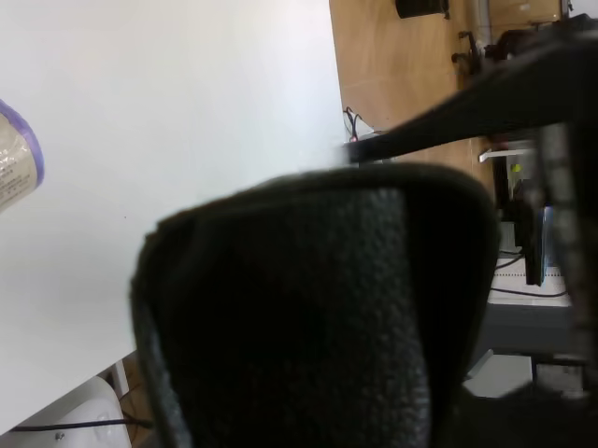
### Find the depth of the roll near (x=14, y=163).
A: 2114 mm
B: 1105 mm
C: 302 mm
D: 578 mm
C

### Find the depth of the surface at (x=13, y=325).
A: 364 mm
B: 175 mm
C: 84 mm
A

### Find the depth of the surface at (x=53, y=37).
A: 190 mm
B: 397 mm
B

### Find the depth of the surface at (x=46, y=242).
A: 229 mm
B: 388 mm
B

### Find the depth of the surface at (x=149, y=78).
A: 1383 mm
B: 483 mm
C: 818 mm
D: 286 mm
B

### Find the depth of the surface at (x=246, y=143).
A: 301 mm
B: 613 mm
B

### How far is the surface at (x=83, y=332) from me, looking through this camera?
A: 413 mm
B: 693 mm
A

### From where this photo was taken, how far away is the surface at (x=276, y=15)?
A: 680 mm
B: 306 mm
C: 456 mm
D: 1013 mm
A

